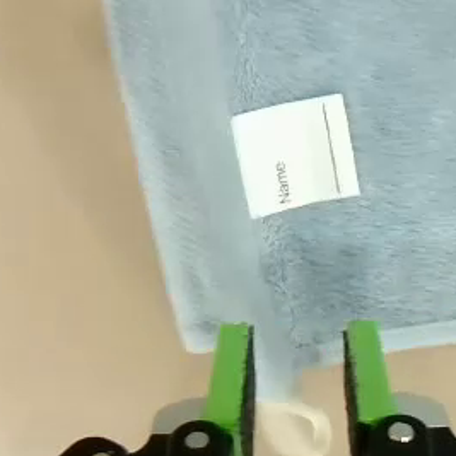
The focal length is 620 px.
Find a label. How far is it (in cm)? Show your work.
Position in the image: (296, 154)
Edge pixels: (239, 168), (350, 143)
Span in the image = sqrt((350 - 239)^2 + (168 - 143)^2) = 114 px
True span: about 3.5 cm
Distance = focal length * true span / span in the image = 620 * 3.5 / 114 = 19.0 cm
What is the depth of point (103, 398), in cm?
22.1
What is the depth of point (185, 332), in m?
0.21
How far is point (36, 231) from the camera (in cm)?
20.2
